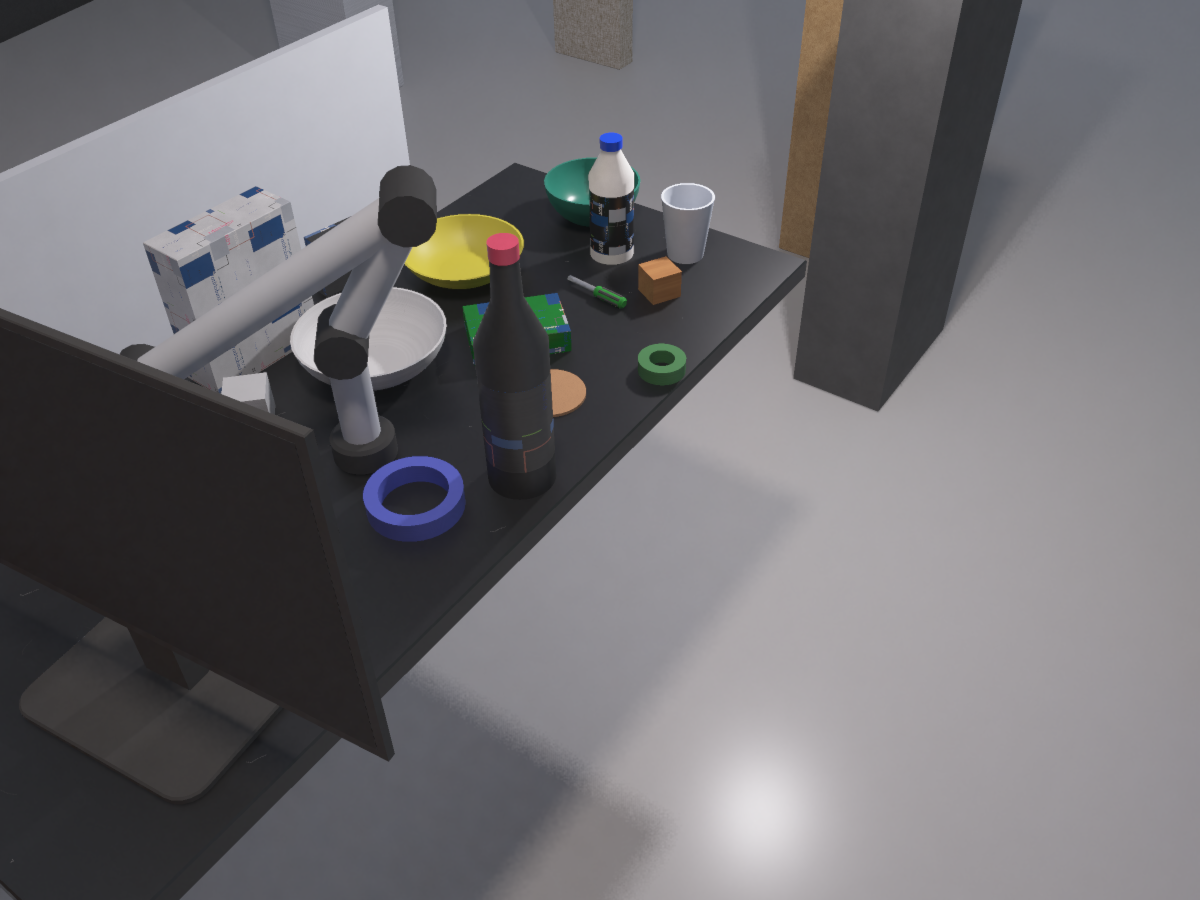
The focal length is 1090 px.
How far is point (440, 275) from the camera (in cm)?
151.7
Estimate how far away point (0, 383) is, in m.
0.777
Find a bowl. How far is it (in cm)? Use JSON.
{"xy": [458, 251], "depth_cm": 156.1}
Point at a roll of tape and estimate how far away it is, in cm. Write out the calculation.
Position in the image: (661, 372)
Endpoints: (638, 364), (685, 364)
Span in pixels = 685 - 638 = 47 px
Physical span: about 5.7 cm
Distance = focal length * physical span / span in pixels = 1090 * 5.7 / 47 = 132.2 cm
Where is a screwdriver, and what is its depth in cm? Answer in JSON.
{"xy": [601, 293], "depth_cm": 146.2}
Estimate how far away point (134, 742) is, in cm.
96.1
